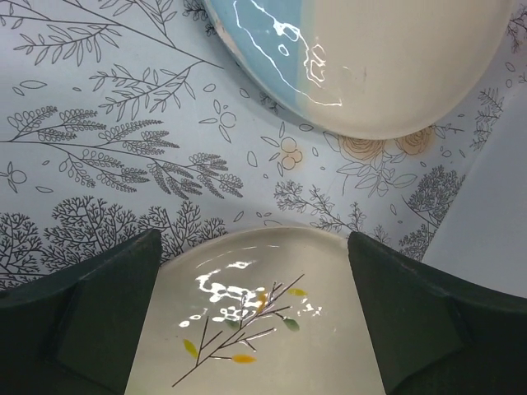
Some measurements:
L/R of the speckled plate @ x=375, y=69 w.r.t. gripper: Right.
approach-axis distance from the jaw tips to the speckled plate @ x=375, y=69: 9.1 centimeters.
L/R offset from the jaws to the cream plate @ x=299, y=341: 2.8 centimeters right.
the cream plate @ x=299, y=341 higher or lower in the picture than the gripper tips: Lower.
